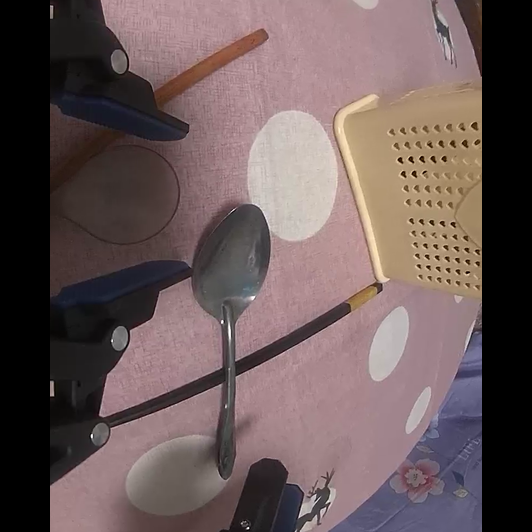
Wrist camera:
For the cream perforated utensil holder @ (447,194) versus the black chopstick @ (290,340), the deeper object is the black chopstick.
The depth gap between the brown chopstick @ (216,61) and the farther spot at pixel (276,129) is 3.3 centimeters.
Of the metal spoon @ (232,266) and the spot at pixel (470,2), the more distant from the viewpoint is the spot at pixel (470,2).
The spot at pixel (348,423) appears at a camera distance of 26.2 centimeters.
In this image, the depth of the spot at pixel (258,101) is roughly 15.0 centimeters.
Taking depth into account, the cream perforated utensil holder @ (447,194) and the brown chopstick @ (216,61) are 13.8 centimeters apart.
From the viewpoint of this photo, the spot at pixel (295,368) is 20.2 centimeters away.
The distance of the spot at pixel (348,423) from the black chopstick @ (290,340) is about 13.3 centimeters.
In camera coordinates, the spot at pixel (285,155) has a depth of 16.7 centimeters.
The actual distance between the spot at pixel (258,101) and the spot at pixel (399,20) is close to 20.6 centimeters.
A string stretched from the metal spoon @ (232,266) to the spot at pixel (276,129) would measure 7.4 centimeters.
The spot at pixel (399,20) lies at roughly 22.7 centimeters from the camera.
